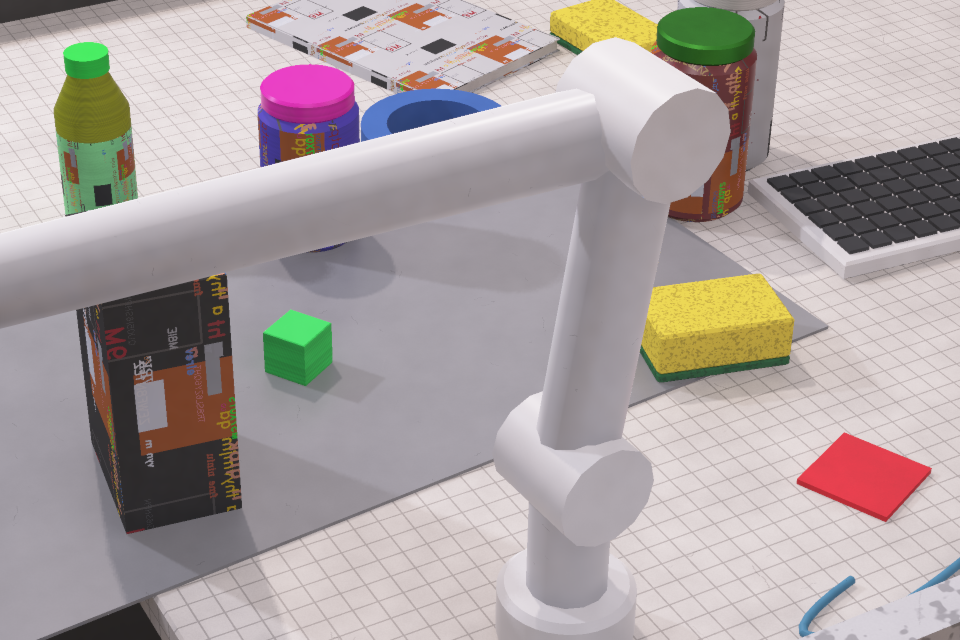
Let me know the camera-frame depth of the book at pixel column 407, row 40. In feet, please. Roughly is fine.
5 feet
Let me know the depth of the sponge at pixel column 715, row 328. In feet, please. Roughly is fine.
4 feet
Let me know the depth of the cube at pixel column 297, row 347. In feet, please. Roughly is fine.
4 feet
